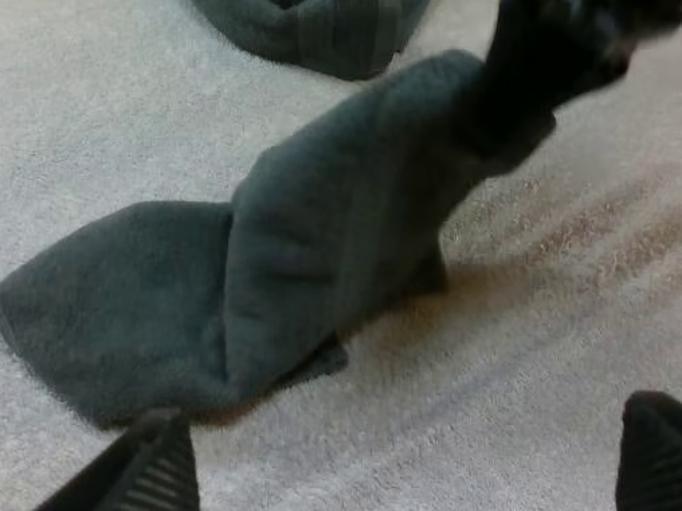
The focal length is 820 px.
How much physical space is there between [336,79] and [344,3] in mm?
59

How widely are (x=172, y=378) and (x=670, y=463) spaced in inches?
13.43

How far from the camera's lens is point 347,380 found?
431 millimetres

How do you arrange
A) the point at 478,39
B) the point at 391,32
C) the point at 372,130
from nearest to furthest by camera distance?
the point at 372,130, the point at 391,32, the point at 478,39

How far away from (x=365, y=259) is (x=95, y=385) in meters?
0.15

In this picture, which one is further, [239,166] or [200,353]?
[239,166]

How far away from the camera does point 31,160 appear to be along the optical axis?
51.8 centimetres

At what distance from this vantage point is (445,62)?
0.34m

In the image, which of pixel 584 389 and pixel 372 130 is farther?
pixel 584 389

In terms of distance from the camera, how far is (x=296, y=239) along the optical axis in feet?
1.24

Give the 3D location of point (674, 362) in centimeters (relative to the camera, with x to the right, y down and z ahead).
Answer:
(18.7, 6.0, 45.3)

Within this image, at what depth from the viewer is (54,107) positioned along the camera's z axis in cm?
55.1

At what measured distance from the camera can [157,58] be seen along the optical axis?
0.59m

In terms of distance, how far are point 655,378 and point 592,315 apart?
0.05 metres

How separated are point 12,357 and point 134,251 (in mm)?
81

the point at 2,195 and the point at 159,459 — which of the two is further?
the point at 2,195

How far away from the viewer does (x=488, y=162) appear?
13.69 inches

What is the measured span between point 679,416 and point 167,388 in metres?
0.34

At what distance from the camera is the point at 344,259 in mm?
388

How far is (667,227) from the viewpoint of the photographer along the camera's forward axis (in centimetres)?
52.1

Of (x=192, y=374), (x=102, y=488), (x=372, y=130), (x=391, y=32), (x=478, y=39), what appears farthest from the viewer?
(x=478, y=39)

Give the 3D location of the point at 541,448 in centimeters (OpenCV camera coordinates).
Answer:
(10.2, 9.8, 41.3)

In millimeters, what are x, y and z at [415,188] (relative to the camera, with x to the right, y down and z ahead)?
(33, -30, 365)
